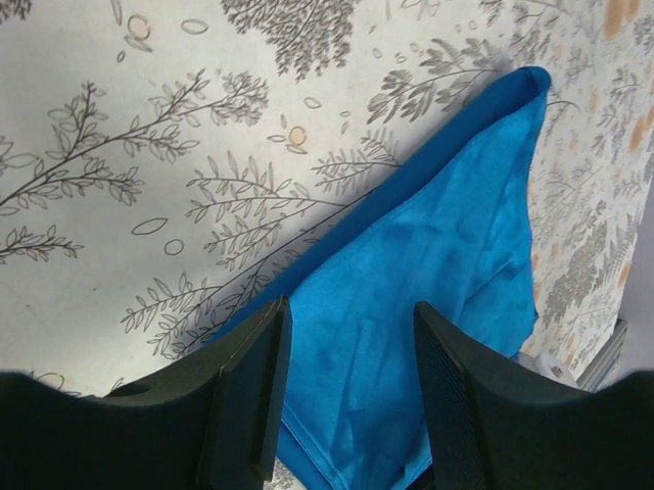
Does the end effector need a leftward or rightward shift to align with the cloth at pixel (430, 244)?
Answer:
Right, no doubt.
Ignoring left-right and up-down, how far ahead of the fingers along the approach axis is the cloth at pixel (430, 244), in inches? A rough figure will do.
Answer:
About 3 in along the axis.
